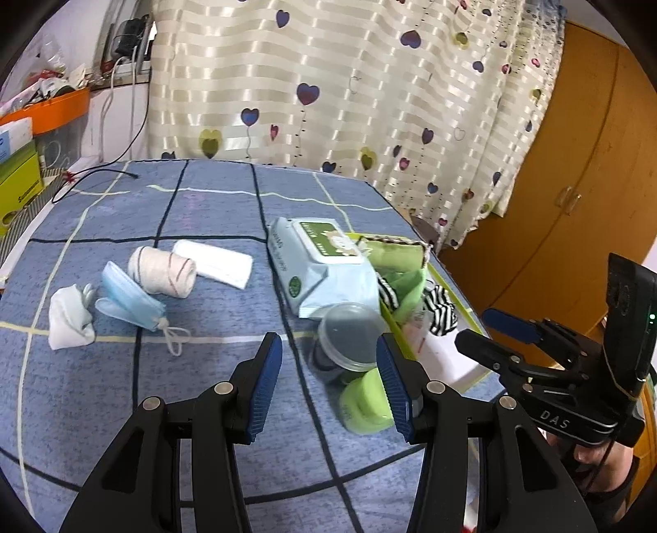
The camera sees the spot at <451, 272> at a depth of 1162 mm.
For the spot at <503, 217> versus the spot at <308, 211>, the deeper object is the spot at <503, 217>.
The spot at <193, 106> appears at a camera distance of 436 mm.
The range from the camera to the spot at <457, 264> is 1118 mm.
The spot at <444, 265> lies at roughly 1201 mm from the camera.
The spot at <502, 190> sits 843 mm from the camera.
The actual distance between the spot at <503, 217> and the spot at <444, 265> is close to 409 mm.
